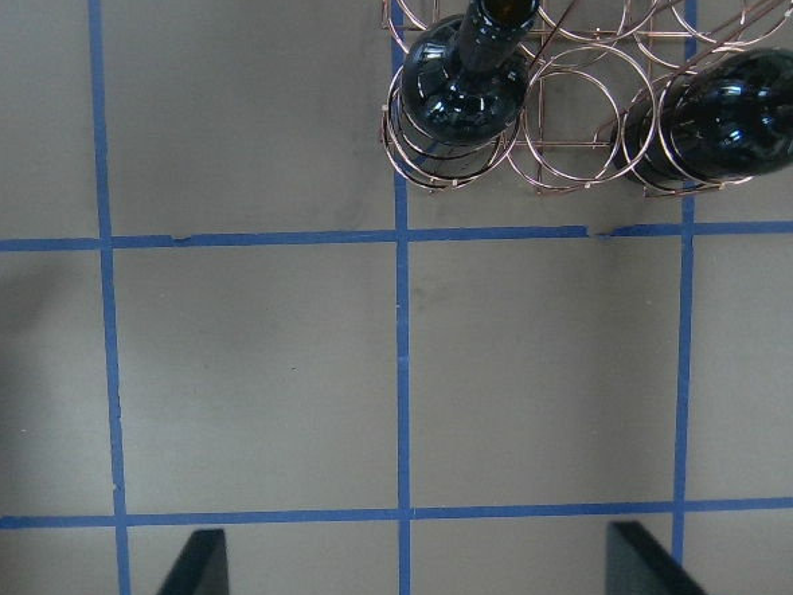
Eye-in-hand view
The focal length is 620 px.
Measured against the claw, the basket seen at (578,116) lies right.
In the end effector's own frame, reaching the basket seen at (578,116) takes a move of 0.159 m to the right, 0.183 m up and 0.361 m forward.
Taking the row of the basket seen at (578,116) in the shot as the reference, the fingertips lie below it.
